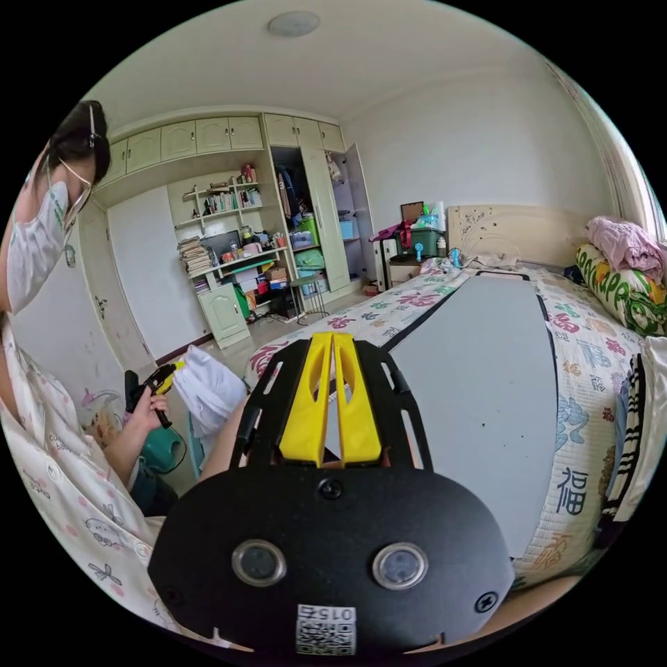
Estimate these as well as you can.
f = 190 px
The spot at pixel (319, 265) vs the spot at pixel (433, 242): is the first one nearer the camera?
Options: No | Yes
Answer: No
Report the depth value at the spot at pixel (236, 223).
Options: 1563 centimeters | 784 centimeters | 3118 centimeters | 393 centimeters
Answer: 393 centimeters
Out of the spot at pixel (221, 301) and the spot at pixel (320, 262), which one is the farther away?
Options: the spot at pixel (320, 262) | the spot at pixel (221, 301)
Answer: the spot at pixel (320, 262)
